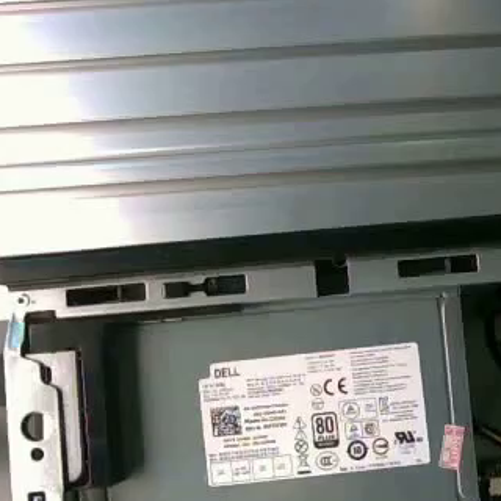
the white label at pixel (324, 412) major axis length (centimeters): 8
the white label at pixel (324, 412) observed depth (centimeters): 22
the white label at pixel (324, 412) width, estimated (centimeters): 4
